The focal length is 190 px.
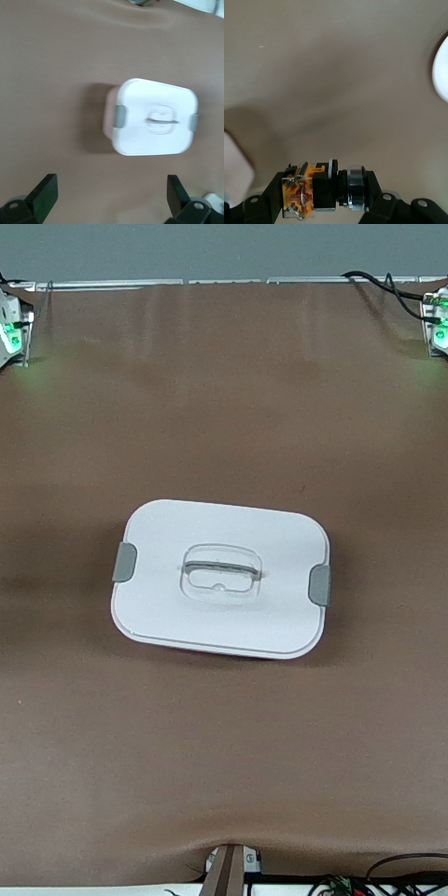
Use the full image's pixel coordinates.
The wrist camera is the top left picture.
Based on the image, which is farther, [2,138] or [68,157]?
[68,157]

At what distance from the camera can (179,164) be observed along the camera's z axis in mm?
886

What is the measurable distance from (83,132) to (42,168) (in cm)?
17.3

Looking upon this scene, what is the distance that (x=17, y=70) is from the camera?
551 millimetres

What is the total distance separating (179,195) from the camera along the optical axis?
11.4 cm

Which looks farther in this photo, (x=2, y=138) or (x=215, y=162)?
(x=215, y=162)

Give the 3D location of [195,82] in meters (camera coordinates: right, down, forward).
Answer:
(0.400, -0.143, 0.867)

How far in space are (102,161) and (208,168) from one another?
0.653 meters

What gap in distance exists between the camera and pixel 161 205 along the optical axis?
0.864m

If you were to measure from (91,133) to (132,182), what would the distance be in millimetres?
290

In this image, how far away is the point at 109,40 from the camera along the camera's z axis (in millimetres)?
660

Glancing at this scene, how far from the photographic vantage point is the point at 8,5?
0.525m

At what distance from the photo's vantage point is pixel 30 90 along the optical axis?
1.872ft

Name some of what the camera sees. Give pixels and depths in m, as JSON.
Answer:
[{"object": "box", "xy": [153, 117], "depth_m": 0.589}]

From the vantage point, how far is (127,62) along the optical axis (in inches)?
27.50

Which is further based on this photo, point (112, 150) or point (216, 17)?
point (216, 17)

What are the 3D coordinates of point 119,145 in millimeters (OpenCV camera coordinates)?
(23, 99, 548)

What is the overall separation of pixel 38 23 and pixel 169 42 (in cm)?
50.5
